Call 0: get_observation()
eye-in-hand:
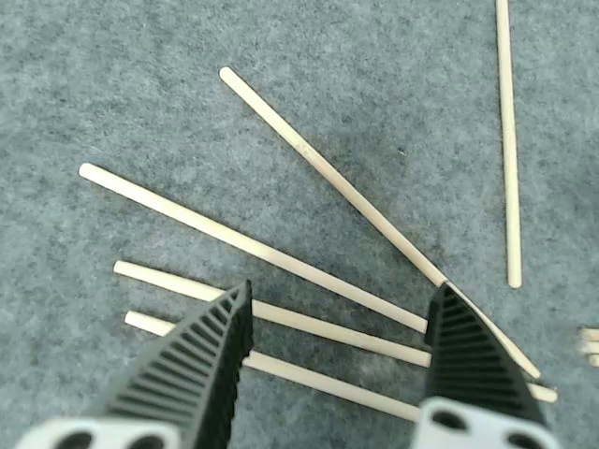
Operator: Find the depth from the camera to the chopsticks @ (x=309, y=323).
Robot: approx. 15.4 centimeters
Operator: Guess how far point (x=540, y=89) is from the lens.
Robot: approx. 19.2 centimeters
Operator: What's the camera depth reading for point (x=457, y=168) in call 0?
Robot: approx. 17.7 centimeters
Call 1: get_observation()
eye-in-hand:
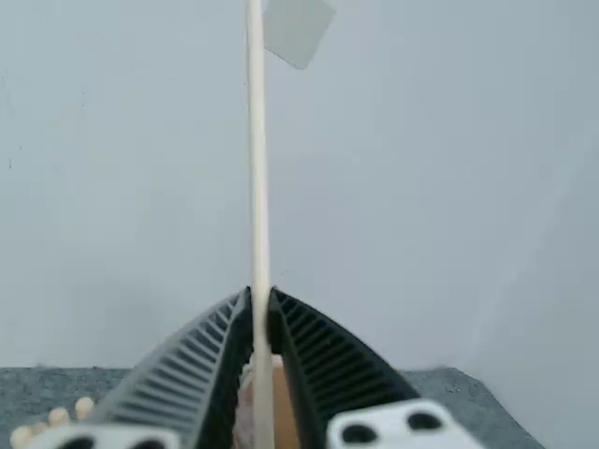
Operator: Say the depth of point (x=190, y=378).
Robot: approx. 9.0 centimeters
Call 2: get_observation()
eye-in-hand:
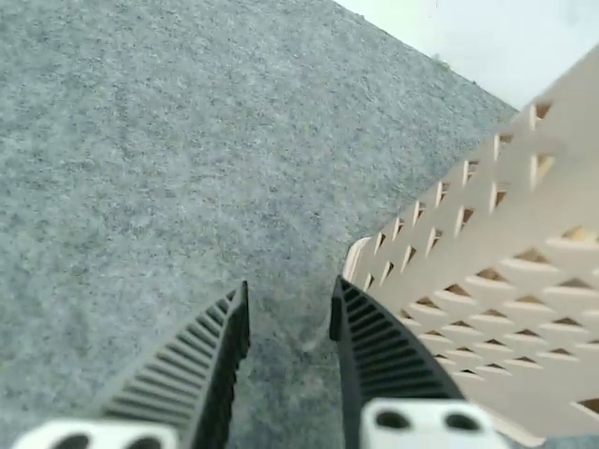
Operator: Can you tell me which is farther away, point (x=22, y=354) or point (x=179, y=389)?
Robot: point (x=22, y=354)
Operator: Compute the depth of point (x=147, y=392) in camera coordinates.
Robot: approx. 8.6 centimeters
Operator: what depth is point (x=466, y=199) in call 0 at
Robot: approx. 17.5 centimeters
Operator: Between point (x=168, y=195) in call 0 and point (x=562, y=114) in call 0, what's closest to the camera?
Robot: point (x=168, y=195) in call 0
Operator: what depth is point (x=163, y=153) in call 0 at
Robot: approx. 15.6 centimeters
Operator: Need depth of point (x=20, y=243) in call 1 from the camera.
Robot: approx. 43.6 centimeters
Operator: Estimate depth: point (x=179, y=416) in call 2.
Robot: approx. 8.0 centimeters
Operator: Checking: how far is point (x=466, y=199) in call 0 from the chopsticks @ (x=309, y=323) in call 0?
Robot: approx. 8.3 centimeters
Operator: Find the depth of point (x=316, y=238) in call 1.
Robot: approx. 52.9 centimeters
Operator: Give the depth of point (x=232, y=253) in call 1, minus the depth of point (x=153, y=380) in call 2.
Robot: 42.0 centimeters
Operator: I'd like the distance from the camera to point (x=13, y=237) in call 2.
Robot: approx. 22.0 centimeters
